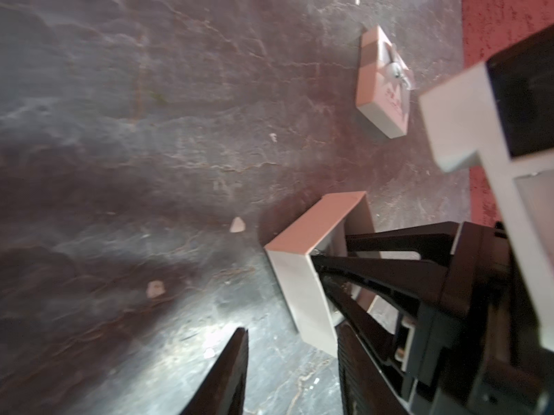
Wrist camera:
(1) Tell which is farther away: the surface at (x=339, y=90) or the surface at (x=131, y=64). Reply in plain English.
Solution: It would be the surface at (x=339, y=90).
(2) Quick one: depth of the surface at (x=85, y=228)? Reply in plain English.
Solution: Somewhere near 9.5cm.
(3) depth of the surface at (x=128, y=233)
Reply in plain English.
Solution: Close to 10.4cm.
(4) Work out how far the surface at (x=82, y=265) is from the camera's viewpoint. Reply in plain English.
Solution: 9.5cm or so.
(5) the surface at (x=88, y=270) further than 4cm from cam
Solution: Yes.
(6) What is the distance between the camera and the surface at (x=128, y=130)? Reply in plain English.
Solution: I'd estimate 10.5cm.
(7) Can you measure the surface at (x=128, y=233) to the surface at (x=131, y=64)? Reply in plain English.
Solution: Roughly 6.9cm in a straight line.
